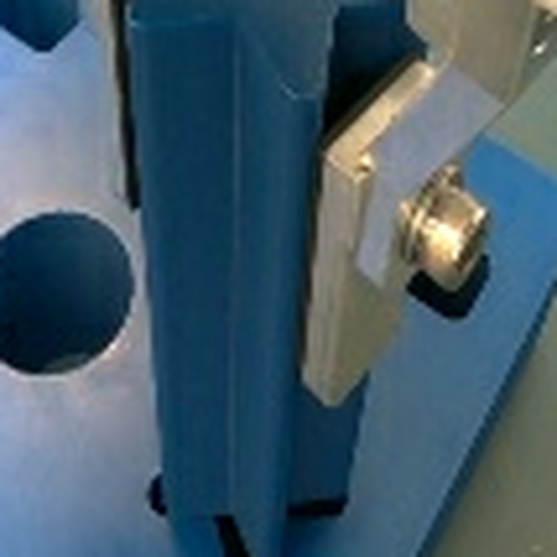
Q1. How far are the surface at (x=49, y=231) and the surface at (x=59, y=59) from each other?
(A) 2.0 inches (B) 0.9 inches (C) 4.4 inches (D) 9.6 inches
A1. A

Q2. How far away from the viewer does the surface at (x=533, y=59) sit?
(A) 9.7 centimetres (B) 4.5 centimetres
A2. A

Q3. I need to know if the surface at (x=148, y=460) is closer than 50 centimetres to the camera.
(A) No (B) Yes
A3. B

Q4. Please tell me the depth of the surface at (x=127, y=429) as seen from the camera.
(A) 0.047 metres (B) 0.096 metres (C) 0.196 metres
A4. C

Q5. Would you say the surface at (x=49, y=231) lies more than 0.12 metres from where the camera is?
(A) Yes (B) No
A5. A

